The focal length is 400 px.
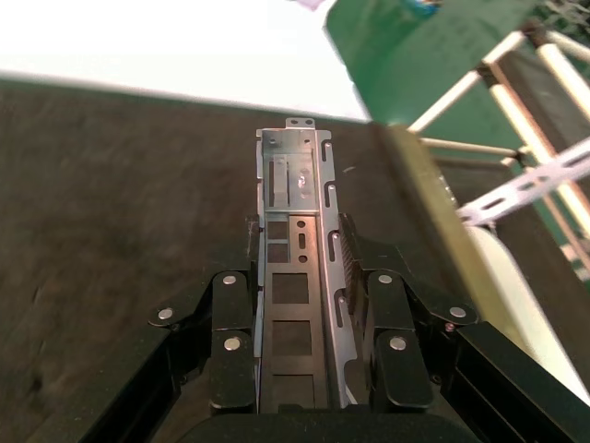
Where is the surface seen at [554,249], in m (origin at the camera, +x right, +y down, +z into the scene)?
(0.837, 0.091, 1.328)

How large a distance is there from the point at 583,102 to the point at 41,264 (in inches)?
37.74

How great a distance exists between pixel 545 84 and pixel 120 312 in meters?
0.99

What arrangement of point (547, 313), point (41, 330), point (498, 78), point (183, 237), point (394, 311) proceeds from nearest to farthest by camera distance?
point (394, 311), point (41, 330), point (183, 237), point (498, 78), point (547, 313)

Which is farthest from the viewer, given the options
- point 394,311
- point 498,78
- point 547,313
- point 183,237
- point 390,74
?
point 390,74

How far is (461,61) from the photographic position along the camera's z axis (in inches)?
112.43

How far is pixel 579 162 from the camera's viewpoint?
404mm

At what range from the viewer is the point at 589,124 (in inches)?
32.03

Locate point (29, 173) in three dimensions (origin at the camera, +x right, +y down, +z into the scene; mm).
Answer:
(-141, -25, 205)

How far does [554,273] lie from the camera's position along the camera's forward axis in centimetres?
127.2

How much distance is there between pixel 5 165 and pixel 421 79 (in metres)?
2.53

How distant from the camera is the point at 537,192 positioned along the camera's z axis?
0.43 meters

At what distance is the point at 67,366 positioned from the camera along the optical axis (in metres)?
0.17

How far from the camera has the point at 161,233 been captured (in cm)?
22.8

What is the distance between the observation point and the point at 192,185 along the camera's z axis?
254 mm

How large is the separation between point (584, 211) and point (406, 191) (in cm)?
59.0

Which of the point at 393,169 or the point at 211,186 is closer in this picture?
the point at 211,186

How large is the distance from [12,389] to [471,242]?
0.35m

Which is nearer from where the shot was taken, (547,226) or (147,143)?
(147,143)

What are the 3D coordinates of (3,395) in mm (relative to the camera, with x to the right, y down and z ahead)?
(-120, 72, 157)

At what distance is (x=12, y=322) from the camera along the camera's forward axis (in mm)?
170

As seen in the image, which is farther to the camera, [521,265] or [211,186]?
[521,265]

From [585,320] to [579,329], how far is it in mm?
67
